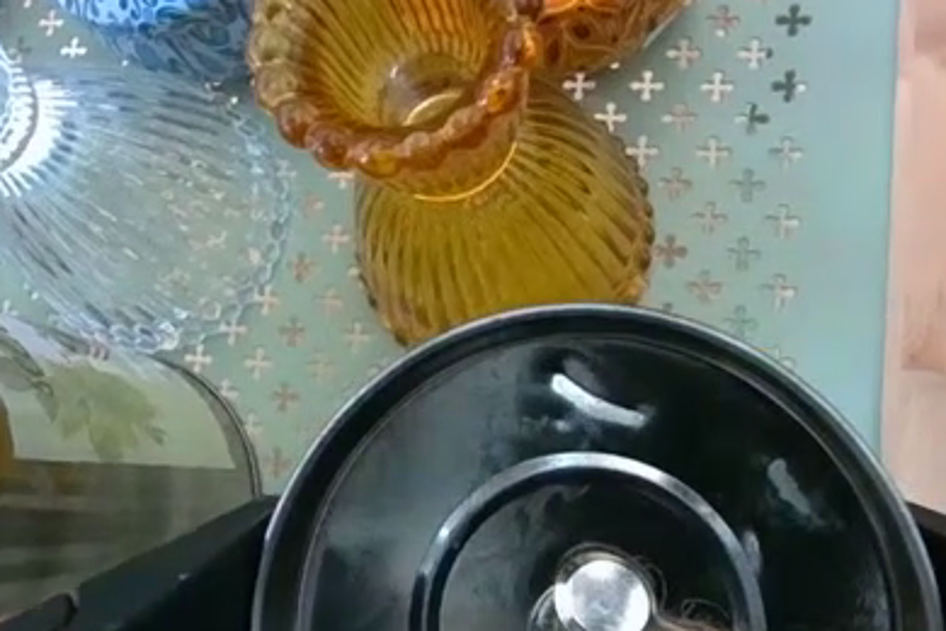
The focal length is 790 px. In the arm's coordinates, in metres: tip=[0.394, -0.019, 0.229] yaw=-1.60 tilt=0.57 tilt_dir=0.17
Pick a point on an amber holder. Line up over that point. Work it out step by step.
Amber holder: pixel (399, 59)
Spot straight below the gripper: (586, 531)
Error right in the image ≈ -0.024 m
Error up in the image ≈ 0.065 m
Image right, in the arm's axes = (cos(yaw), sin(yaw)) = (cos(-1.60), sin(-1.60)) = (-0.029, -1.000)
Image up, in the arm's axes = (-sin(yaw), cos(yaw)) = (1.000, -0.029)
Move = error right · image right + error up · image up = -0.024 · (-0.029, -1.000) + 0.065 · (1.000, -0.029) = (0.066, 0.022) m
Target = tip + move = (0.394, -0.019) + (0.066, 0.022) = (0.460, 0.003) m
Distance to move = √(0.066² + 0.022²) = 0.070 m
Lined up before the move (within 0.02 m)? 0.070 ≥ 0.02, so no
